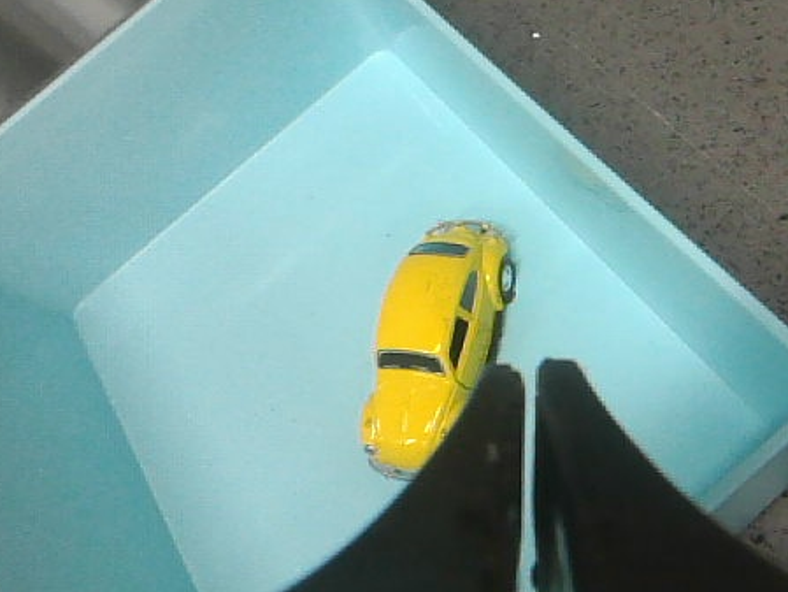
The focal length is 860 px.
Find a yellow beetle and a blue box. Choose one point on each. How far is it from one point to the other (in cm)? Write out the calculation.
Yellow beetle: at (448, 292), depth: about 34.1 cm
Blue box: at (188, 225), depth: about 45.0 cm
Difference in the image plane: about 14.6 cm
Depth difference = 45.0 - 34.1 = 10.9 cm
Distance = sqrt(difference in the image plane^2 + depth difference^2) = sqrt(14.6^2 + 10.9^2) = 18.2 cm
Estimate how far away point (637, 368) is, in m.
0.35
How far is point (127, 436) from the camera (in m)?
0.40
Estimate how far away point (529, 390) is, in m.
0.33
